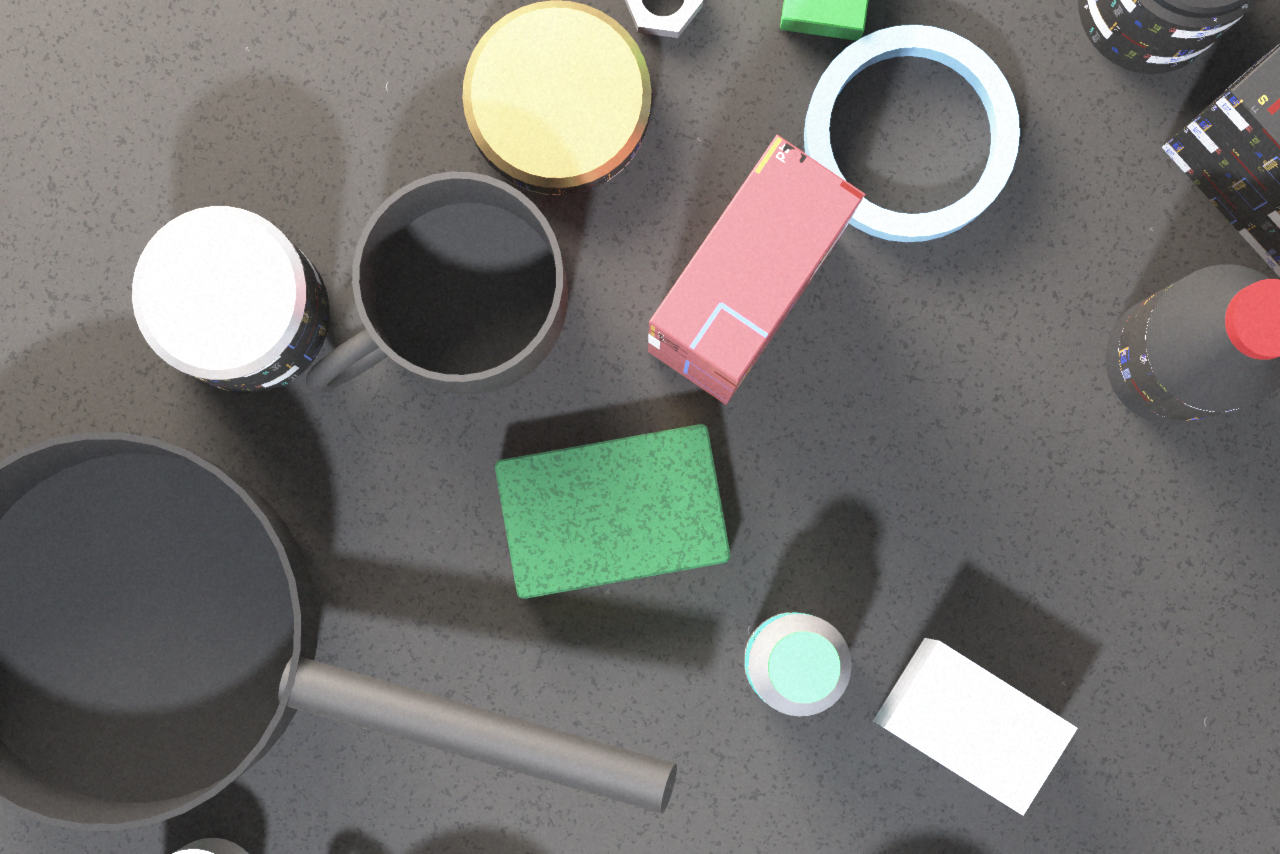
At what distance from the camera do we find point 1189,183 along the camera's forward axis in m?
1.444

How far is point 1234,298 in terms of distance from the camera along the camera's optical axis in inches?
48.06

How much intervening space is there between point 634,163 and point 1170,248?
24.9cm

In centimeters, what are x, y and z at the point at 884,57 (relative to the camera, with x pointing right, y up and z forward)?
(11.2, 16.9, 144.0)

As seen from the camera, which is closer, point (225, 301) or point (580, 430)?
point (225, 301)

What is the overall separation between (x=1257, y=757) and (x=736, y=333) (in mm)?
346

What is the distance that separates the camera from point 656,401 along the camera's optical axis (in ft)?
4.721

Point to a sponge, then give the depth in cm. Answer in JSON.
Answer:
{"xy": [612, 511], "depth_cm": 140.4}

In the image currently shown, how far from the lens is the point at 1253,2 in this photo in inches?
51.91

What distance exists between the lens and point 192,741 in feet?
4.683

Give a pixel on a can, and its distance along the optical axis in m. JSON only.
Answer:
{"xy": [557, 97], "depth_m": 1.410}

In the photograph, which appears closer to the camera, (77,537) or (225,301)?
(225,301)

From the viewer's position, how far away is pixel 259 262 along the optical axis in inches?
52.42

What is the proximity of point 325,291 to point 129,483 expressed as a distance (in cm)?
12.5

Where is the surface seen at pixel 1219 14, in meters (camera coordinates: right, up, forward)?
(0.241, 0.172, 1.307)

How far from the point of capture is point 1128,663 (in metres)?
1.433

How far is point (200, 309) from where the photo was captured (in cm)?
133.0

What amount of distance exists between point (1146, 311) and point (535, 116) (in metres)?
0.286
